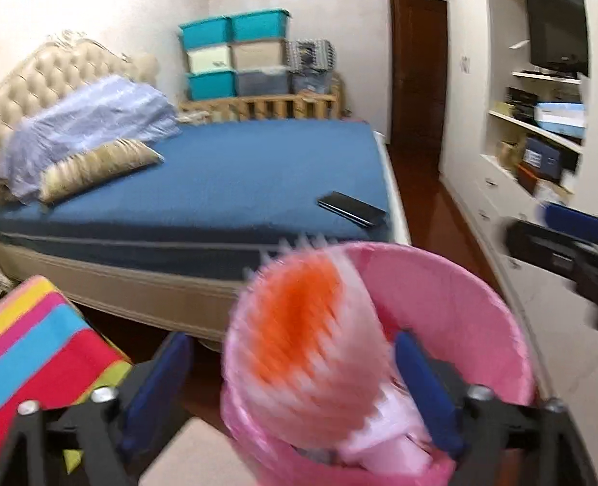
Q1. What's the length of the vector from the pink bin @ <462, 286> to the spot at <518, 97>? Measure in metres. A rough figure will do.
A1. 1.78

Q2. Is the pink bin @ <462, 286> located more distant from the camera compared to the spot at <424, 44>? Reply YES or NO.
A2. NO

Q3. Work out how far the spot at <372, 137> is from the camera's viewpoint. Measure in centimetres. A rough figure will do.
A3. 150

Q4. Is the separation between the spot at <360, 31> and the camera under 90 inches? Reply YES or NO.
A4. NO

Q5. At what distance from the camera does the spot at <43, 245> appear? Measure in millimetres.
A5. 895

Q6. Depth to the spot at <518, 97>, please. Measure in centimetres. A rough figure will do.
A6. 126

